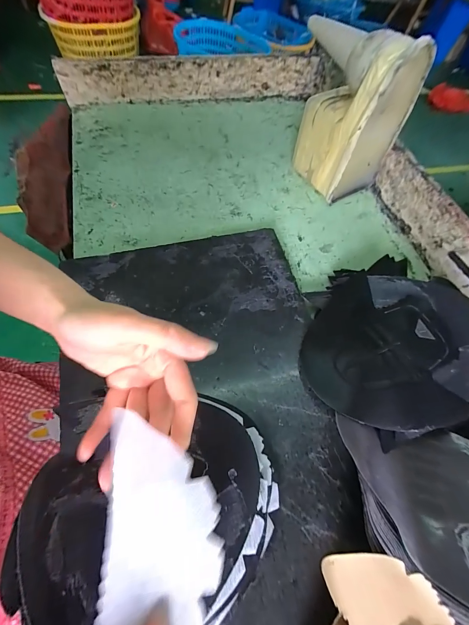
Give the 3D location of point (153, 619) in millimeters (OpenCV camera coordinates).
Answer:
(-42, 159, 142)

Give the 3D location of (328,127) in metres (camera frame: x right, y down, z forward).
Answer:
(0.145, -0.286, 0.425)

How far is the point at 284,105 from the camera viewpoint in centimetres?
63.1

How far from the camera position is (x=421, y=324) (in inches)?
13.01

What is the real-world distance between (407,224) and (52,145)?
0.675 metres

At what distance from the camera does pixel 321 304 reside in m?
0.364

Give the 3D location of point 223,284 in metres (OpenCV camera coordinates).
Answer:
(-0.014, -0.036, 0.359)

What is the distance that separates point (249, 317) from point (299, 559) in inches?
9.29

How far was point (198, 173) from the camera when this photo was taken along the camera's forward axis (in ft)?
1.635

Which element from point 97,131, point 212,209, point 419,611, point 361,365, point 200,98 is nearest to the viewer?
point 419,611

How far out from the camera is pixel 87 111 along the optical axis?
0.566m

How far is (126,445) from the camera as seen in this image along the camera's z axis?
0.609 feet

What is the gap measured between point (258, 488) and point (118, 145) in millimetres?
592

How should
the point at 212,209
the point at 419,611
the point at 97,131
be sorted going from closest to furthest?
the point at 419,611
the point at 212,209
the point at 97,131

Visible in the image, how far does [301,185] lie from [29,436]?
552 mm

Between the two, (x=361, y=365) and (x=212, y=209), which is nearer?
(x=361, y=365)

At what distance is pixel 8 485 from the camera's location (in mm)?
267

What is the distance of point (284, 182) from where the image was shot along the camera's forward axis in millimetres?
508

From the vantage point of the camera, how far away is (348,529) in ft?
0.825

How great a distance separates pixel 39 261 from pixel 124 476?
17.5 cm

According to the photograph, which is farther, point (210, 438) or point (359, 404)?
point (359, 404)

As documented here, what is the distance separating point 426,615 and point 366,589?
5.4 centimetres

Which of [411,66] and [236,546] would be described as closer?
[236,546]
